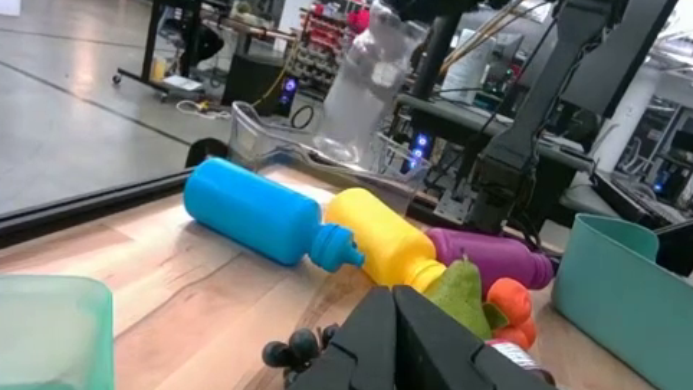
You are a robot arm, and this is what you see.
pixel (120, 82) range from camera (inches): 162.6
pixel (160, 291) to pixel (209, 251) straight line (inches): 3.6
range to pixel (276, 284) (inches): 17.8
